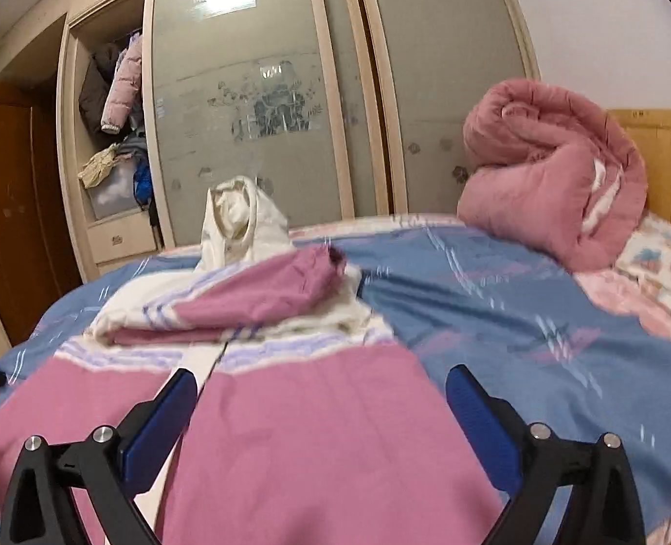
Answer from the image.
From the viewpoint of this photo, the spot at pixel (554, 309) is 36 centimetres away.
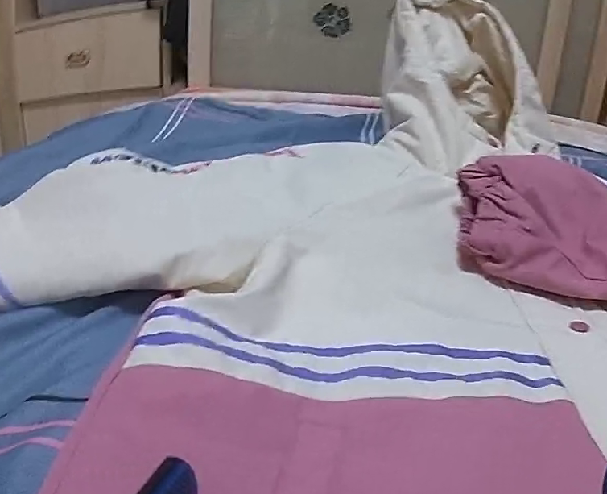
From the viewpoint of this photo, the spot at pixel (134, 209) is 36 centimetres away.
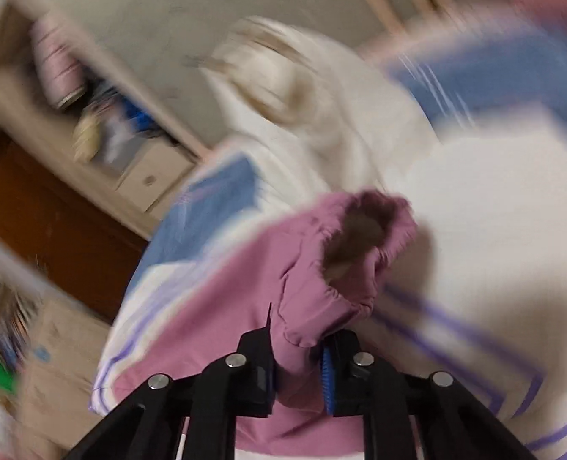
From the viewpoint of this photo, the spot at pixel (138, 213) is 119 centimetres away.
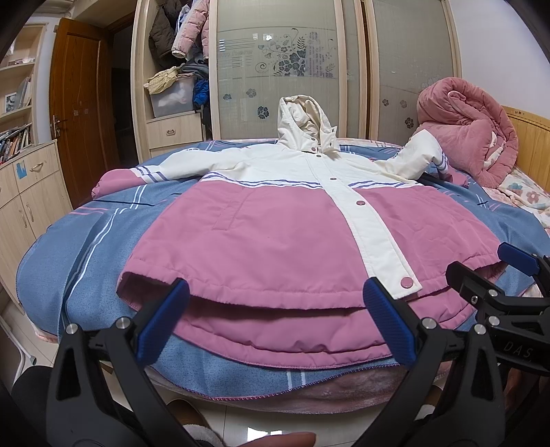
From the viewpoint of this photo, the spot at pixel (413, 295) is 19 centimetres away.
